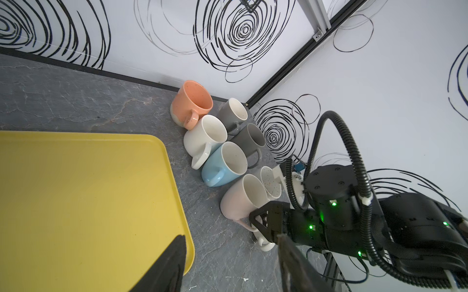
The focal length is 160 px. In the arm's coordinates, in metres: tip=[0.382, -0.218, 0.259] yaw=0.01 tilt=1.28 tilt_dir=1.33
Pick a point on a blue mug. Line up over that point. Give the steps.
Blue mug: at (225, 166)
Going straight down, the gripper lands at: (121, 281)
Error right in the picture ≈ 0.106 m
Error up in the picture ≈ 0.181 m
Picture right, in the arm's axes = (cos(yaw), sin(yaw)) = (cos(0.01), sin(0.01)) = (1.000, 0.010)
Picture up, in the arm's axes = (-sin(yaw), cos(yaw)) = (-0.010, 1.000)
Move = error right × picture right + error up × picture up = 0.106 × (1.000, 0.010) + 0.181 × (-0.010, 1.000) = (0.104, 0.182) m
New position = tip + move = (0.382, -0.218) + (0.104, 0.182) = (0.486, -0.036) m
Length of the move = √(0.104² + 0.182²) = 0.210 m
Lined up before the move (within 0.02 m)? 0.210 ≥ 0.02, so no
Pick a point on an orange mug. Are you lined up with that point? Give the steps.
Orange mug: at (192, 102)
Going straight down, the gripper lands at: (121, 281)
Error right in the picture ≈ 0.006 m
Error up in the picture ≈ 0.313 m
Picture right, in the arm's axes = (cos(yaw), sin(yaw)) = (cos(0.01), sin(0.01)) = (1.000, 0.010)
Picture up, in the arm's axes = (-sin(yaw), cos(yaw)) = (-0.010, 1.000)
Move = error right × picture right + error up × picture up = 0.006 × (1.000, 0.010) + 0.313 × (-0.010, 1.000) = (0.003, 0.313) m
New position = tip + move = (0.382, -0.218) + (0.003, 0.313) = (0.385, 0.095) m
Length of the move = √(0.003² + 0.313²) = 0.313 m
Lined up (within 0.02 m)? 0.313 ≥ 0.02, so no
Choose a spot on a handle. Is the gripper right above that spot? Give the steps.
Handle: at (199, 159)
Going straight down, the gripper lands at: (121, 281)
Error right in the picture ≈ 0.067 m
Error up in the picture ≈ 0.210 m
Picture right, in the arm's axes = (cos(yaw), sin(yaw)) = (cos(0.01), sin(0.01)) = (1.000, 0.010)
Picture up, in the arm's axes = (-sin(yaw), cos(yaw)) = (-0.010, 1.000)
Move = error right × picture right + error up × picture up = 0.067 × (1.000, 0.010) + 0.210 × (-0.010, 1.000) = (0.065, 0.211) m
New position = tip + move = (0.382, -0.218) + (0.065, 0.211) = (0.447, -0.007) m
Length of the move = √(0.065² + 0.211²) = 0.221 m
Lined up (within 0.02 m)? 0.221 ≥ 0.02, so no
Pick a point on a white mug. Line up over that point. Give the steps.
White mug: at (207, 136)
Going straight down, the gripper lands at: (121, 281)
Error right in the picture ≈ 0.061 m
Error up in the picture ≈ 0.249 m
Picture right, in the arm's axes = (cos(yaw), sin(yaw)) = (cos(0.01), sin(0.01)) = (1.000, 0.010)
Picture up, in the arm's axes = (-sin(yaw), cos(yaw)) = (-0.010, 1.000)
Move = error right × picture right + error up × picture up = 0.061 × (1.000, 0.010) + 0.249 × (-0.010, 1.000) = (0.059, 0.250) m
New position = tip + move = (0.382, -0.218) + (0.059, 0.250) = (0.441, 0.032) m
Length of the move = √(0.059² + 0.250²) = 0.257 m
Lined up before the move (within 0.02 m)? 0.257 ≥ 0.02, so no
